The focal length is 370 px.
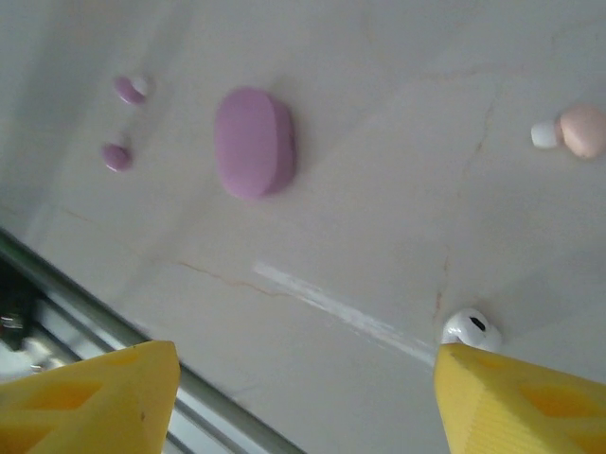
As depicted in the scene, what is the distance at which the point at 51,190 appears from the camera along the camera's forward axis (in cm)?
31.9

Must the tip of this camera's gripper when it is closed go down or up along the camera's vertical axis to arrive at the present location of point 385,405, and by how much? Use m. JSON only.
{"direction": "down", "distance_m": 0.060}

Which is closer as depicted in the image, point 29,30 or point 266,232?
point 266,232

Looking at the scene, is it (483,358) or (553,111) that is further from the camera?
(553,111)

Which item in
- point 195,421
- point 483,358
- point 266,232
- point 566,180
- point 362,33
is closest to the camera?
point 483,358

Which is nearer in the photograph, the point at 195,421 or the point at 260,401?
the point at 260,401

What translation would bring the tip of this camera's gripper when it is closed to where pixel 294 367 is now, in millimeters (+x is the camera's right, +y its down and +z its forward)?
(-5, 49, 125)

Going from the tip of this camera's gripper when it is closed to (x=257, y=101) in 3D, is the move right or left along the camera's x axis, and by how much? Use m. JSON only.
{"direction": "left", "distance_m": 0.024}

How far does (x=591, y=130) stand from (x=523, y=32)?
5.2cm

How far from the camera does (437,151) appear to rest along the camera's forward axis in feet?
0.57

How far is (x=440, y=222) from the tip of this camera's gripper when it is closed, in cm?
11.1

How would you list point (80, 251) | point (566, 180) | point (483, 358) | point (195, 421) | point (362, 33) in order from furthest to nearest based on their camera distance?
point (80, 251) → point (195, 421) → point (362, 33) → point (566, 180) → point (483, 358)

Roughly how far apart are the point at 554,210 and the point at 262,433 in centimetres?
20.5

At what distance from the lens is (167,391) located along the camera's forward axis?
0.287 ft

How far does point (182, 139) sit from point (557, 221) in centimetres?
21.6

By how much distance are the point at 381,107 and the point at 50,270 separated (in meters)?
0.32

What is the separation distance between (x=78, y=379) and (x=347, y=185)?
152mm

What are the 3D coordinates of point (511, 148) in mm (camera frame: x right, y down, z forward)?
(92, -34, 161)

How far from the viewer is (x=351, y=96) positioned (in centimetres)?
19.3

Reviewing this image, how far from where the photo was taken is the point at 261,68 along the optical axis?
216 millimetres

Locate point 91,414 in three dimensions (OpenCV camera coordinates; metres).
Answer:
(-0.034, 0.030, 0.059)

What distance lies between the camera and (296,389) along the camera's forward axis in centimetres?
21.9

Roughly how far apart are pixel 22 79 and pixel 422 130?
0.35 metres

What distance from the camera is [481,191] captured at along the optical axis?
0.551 ft

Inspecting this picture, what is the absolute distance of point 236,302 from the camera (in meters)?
0.24

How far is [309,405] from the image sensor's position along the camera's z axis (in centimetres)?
21.6

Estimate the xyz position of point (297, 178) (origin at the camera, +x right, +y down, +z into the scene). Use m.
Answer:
(-0.002, -0.027, 0.210)
